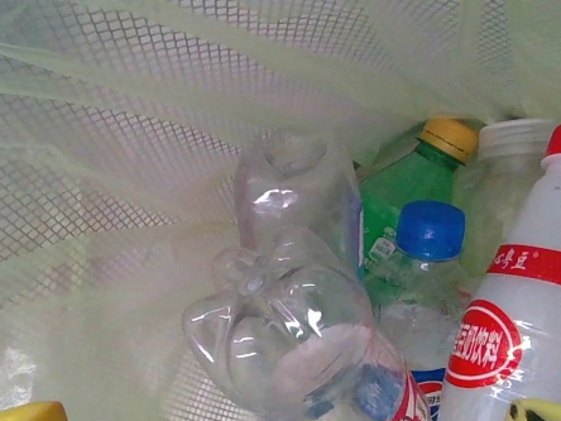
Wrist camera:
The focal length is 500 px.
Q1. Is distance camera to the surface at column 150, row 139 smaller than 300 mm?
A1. yes

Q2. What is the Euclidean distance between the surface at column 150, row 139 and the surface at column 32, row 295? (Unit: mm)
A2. Close to 65 mm.

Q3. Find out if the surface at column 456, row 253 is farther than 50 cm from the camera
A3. no

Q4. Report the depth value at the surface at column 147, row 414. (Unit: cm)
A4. Somewhere near 20 cm.

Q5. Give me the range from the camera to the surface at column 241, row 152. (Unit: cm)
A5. I'd say 21 cm.

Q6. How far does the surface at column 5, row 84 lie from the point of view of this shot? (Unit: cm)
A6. Maybe 12 cm.

